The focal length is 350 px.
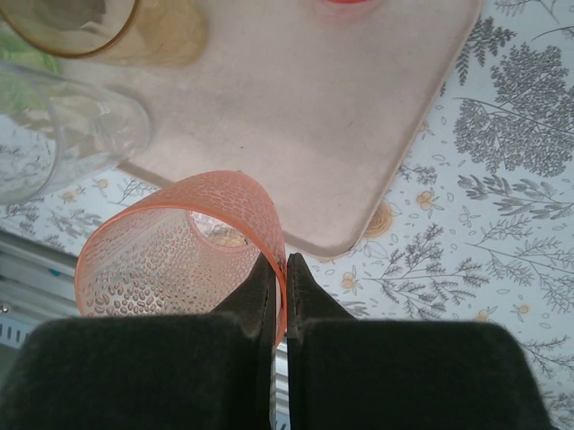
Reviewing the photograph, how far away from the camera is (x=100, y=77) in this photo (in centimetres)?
32.0

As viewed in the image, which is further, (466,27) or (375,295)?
(375,295)

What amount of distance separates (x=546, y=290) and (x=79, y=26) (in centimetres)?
43.4

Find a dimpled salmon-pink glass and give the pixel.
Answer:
(170,255)

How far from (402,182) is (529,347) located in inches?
8.67

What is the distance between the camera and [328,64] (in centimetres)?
30.0

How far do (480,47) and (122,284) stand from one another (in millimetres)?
316

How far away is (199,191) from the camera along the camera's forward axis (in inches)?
5.31

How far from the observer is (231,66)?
308 millimetres

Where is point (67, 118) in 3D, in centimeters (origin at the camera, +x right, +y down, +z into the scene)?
(-12.9, -5.5, 20.4)

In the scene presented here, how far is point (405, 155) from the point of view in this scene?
31.5cm

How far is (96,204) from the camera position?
35.8 cm

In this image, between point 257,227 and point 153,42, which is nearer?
point 257,227

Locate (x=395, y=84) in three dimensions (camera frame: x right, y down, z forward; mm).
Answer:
(91, -110, 299)

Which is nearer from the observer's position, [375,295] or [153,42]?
[153,42]

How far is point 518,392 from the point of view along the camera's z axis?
31 millimetres

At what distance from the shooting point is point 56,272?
0.386 meters

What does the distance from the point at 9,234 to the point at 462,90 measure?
47.5 cm
